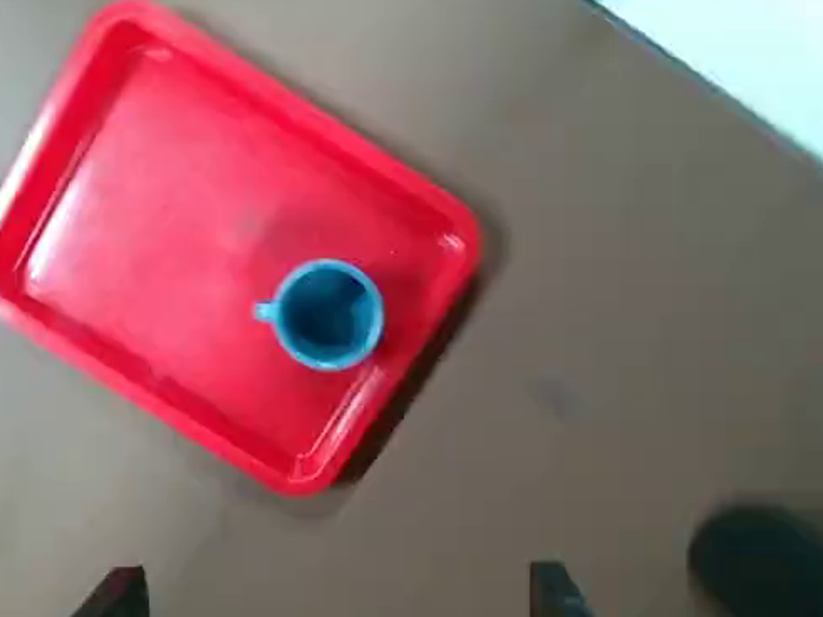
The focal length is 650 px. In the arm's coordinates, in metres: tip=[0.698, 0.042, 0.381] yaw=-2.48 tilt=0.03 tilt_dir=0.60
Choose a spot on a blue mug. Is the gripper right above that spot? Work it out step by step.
Blue mug: at (327, 309)
Spot straight below the gripper: (382, 361)
Gap right in the image ≈ -0.045 m
Gap up in the image ≈ 0.039 m
Image right, in the arm's axes = (cos(yaw), sin(yaw)) = (cos(-2.48), sin(-2.48)) = (-0.789, -0.614)
Image up, in the arm's axes = (-sin(yaw), cos(yaw)) = (0.614, -0.789)
Move = gap right · image right + gap up · image up = -0.045 · (-0.789, -0.614) + 0.039 · (0.614, -0.789) = (0.059, -0.003) m
New position = tip + move = (0.698, 0.042) + (0.059, -0.003) = (0.757, 0.039) m
Length of the move = √(0.059² + (-0.003)²) = 0.059 m
Lined up (within 0.02 m)? 0.059 ≥ 0.02, so no
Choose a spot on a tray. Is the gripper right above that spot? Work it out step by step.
Tray: at (173, 180)
Spot straight below the gripper: (382, 361)
Gap right in the image ≈ -0.165 m
Gap up in the image ≈ 0.141 m
Image right, in the arm's axes = (cos(yaw), sin(yaw)) = (cos(-2.48), sin(-2.48)) = (-0.789, -0.614)
Image up, in the arm's axes = (-sin(yaw), cos(yaw)) = (0.614, -0.789)
Move = gap right · image right + gap up · image up = -0.165 · (-0.789, -0.614) + 0.141 · (0.614, -0.789) = (0.217, -0.010) m
New position = tip + move = (0.698, 0.042) + (0.217, -0.010) = (0.915, 0.032) m
Length of the move = √(0.217² + (-0.010)²) = 0.217 m
Lined up (within 0.02 m)? 0.217 ≥ 0.02, so no
